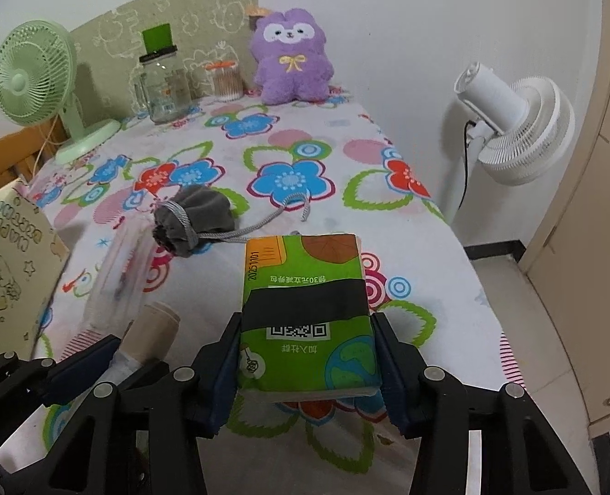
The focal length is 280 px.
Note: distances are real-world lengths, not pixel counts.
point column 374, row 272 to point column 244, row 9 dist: 57 cm
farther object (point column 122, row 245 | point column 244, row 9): point column 244, row 9
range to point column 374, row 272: 18 cm
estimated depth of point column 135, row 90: 49 cm
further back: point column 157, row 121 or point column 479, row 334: point column 157, row 121
